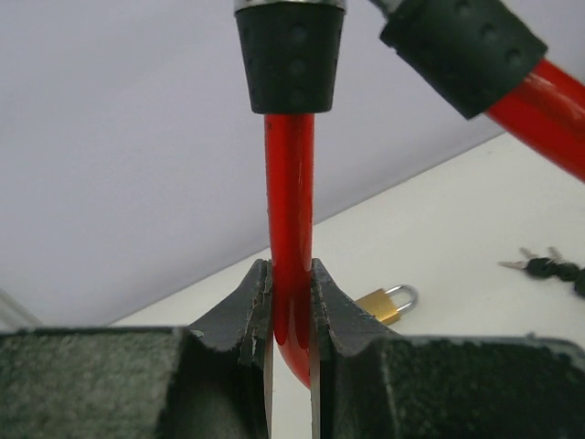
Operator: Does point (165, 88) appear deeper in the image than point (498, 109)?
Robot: yes
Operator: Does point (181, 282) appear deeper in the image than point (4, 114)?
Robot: yes
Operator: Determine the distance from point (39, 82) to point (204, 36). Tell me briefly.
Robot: A straight line from point (39, 82) to point (204, 36) would be 24.6 centimeters long.
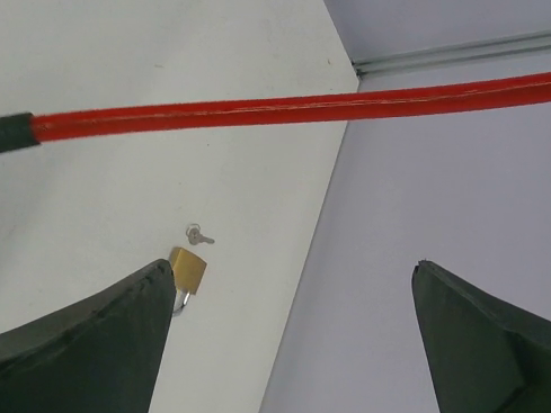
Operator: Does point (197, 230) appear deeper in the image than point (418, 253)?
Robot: no
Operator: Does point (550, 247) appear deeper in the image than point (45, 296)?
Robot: yes
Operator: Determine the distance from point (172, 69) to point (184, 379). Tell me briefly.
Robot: A straight line from point (172, 69) to point (184, 379) would be 34.9 centimeters long.
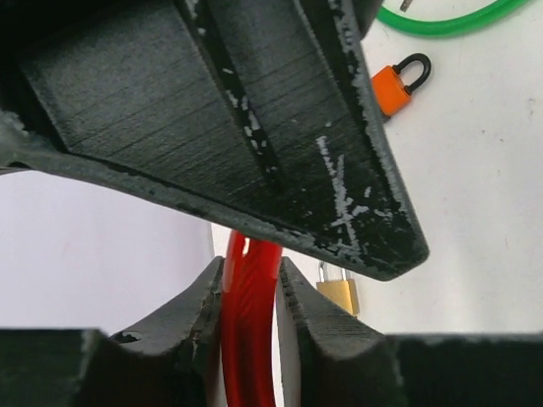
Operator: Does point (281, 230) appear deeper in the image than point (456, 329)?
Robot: no
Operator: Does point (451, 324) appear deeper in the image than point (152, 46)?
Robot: yes
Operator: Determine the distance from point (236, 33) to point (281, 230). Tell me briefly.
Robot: A straight line from point (236, 33) to point (281, 230) would be 3.8 centimeters long.
